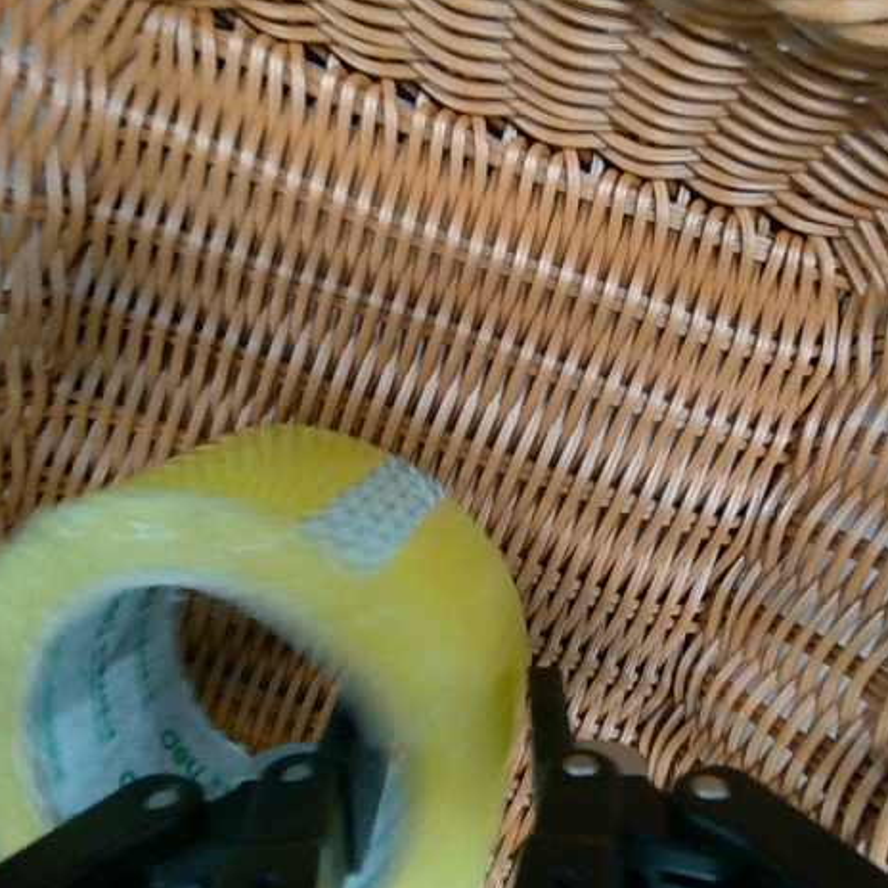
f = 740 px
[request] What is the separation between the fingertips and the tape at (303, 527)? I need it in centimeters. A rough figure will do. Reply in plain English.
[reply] 7 centimeters from the fingertips.
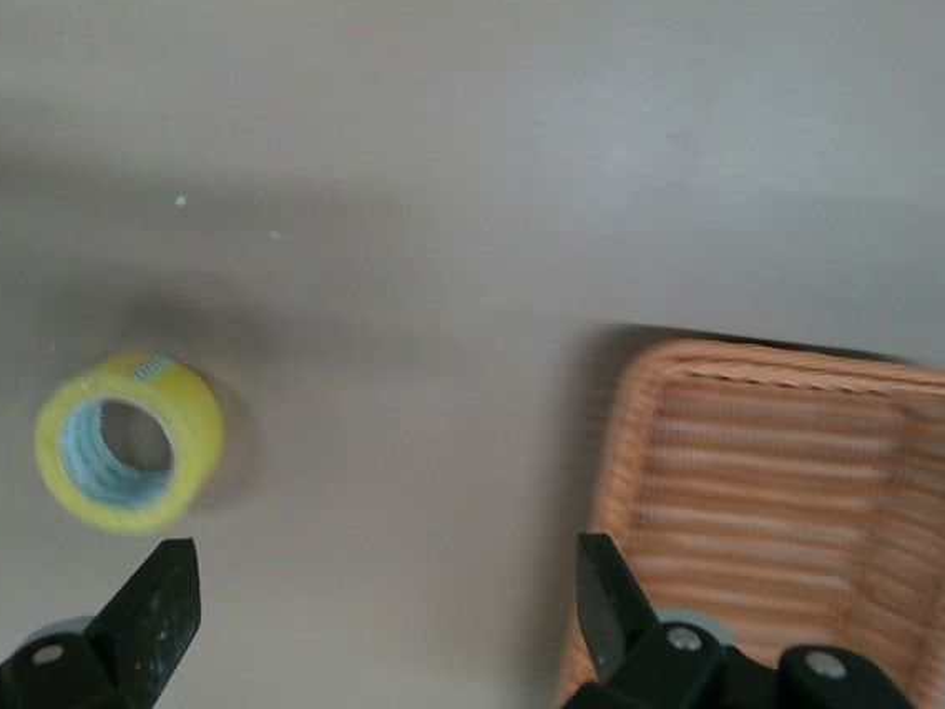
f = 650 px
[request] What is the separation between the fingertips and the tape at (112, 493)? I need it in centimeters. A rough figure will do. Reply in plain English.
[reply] 31 centimeters from the fingertips.
